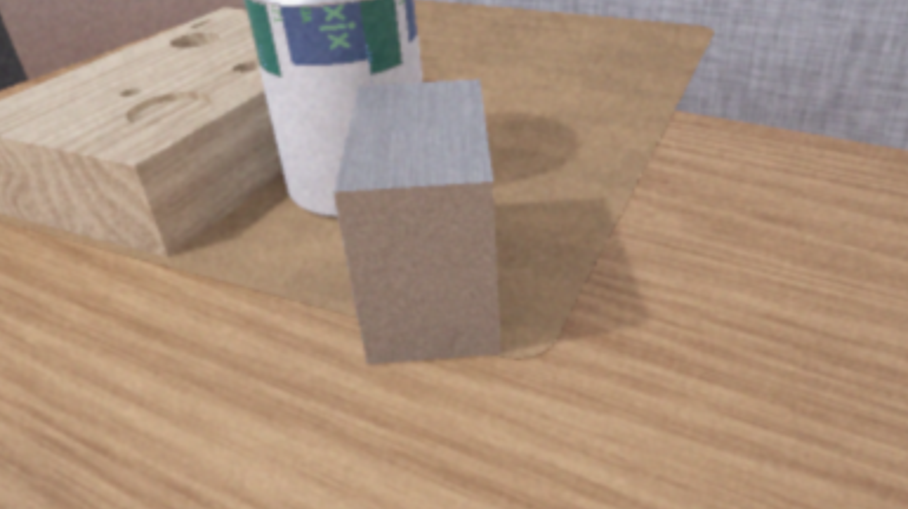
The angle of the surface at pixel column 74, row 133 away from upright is 90°.
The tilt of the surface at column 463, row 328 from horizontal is 90°.
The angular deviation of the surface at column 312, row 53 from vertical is 0°.
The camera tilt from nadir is 55°.
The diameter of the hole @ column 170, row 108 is 40 millimetres.
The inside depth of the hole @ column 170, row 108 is 4 millimetres.
